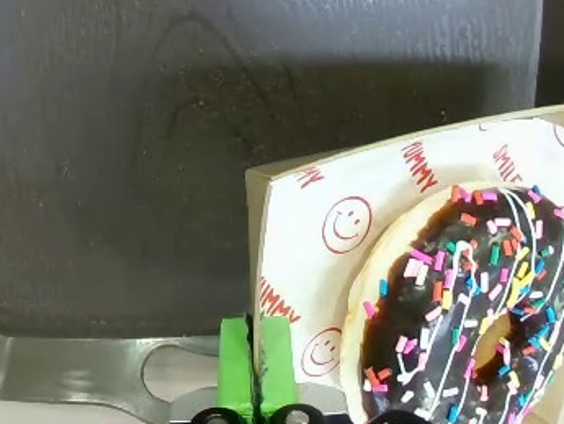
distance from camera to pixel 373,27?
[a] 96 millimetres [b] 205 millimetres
b
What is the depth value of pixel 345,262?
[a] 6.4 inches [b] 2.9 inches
a
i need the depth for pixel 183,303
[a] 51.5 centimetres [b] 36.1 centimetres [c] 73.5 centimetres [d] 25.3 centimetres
d
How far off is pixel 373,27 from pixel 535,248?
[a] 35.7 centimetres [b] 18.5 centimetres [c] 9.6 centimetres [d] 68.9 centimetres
c
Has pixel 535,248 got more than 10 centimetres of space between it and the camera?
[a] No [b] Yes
b
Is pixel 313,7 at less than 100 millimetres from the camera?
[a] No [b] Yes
a
